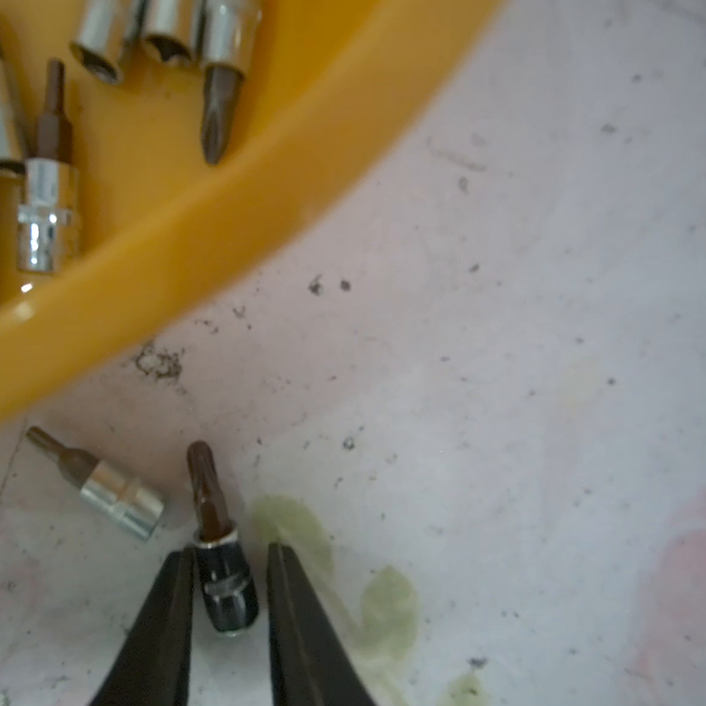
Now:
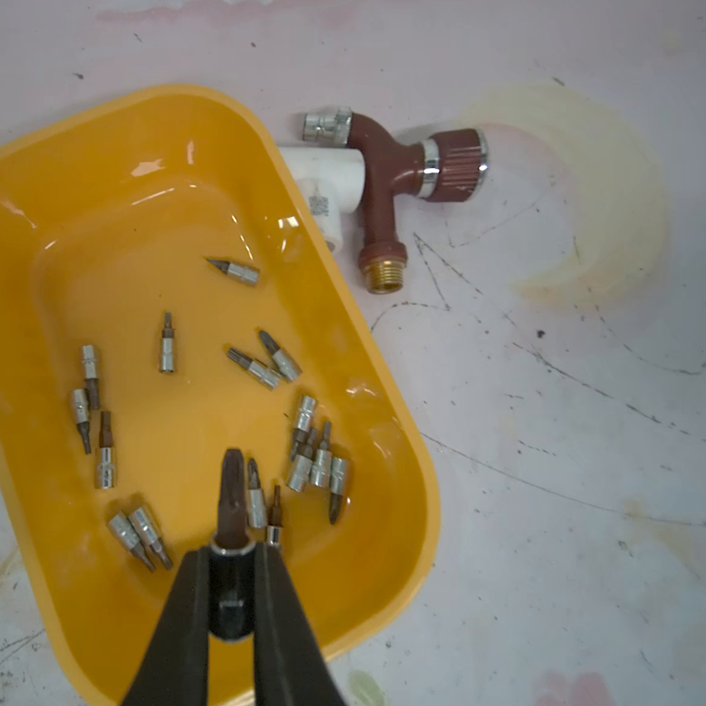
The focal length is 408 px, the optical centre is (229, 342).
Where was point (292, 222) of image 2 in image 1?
out of view
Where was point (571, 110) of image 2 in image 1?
out of view
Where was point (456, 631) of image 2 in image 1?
[511, 413]
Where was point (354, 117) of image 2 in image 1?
out of view
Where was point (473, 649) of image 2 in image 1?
[545, 448]
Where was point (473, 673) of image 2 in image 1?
[539, 495]
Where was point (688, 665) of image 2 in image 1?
out of view
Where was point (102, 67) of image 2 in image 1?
out of view
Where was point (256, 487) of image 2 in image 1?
out of view
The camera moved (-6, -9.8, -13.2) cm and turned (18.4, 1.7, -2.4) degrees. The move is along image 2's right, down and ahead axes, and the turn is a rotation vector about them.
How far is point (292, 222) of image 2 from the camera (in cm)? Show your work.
Same point in image 1: out of view, so can't triangulate
Estimated depth: about 19.6 cm
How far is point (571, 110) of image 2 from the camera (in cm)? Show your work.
Same point in image 1: out of view, so can't triangulate
Estimated depth: about 27.8 cm
